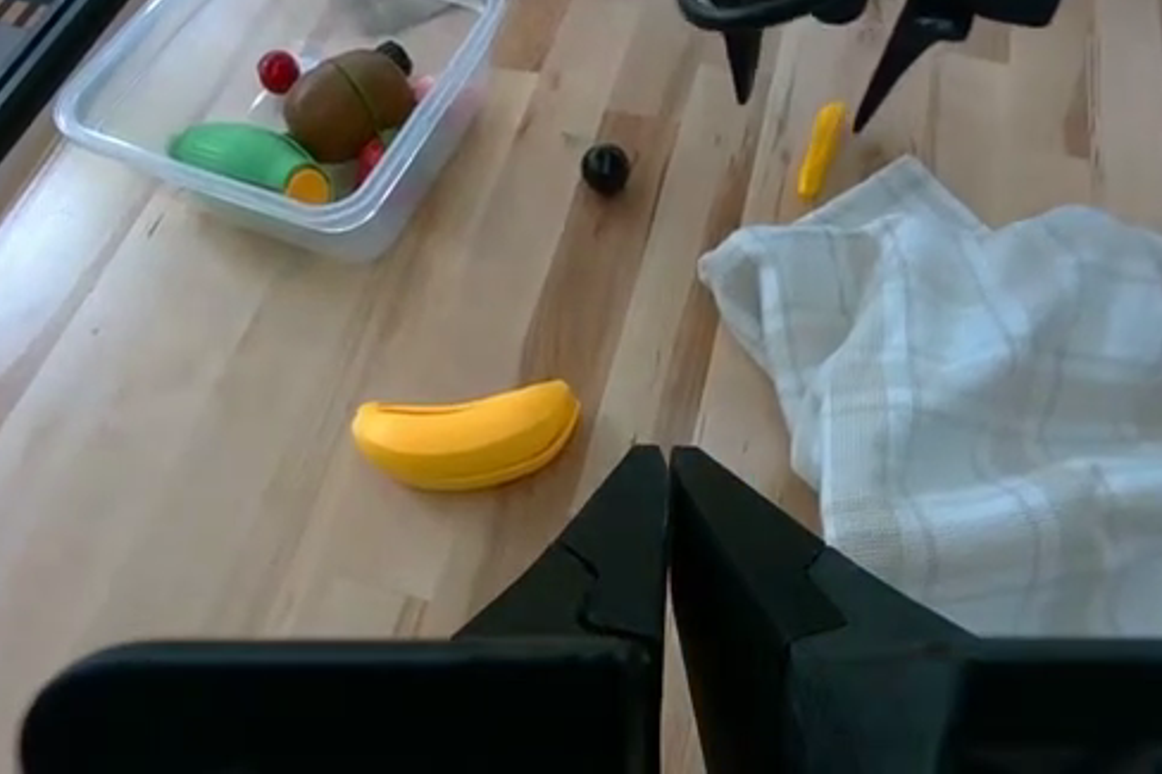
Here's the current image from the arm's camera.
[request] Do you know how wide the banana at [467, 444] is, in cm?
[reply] 3.5 centimeters
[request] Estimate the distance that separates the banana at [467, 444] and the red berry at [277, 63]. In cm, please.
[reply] 25.6 centimeters
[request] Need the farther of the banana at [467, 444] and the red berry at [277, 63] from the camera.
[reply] the red berry
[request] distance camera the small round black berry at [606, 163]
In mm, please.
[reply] 395 millimeters
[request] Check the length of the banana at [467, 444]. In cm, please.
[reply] 8.8 centimeters
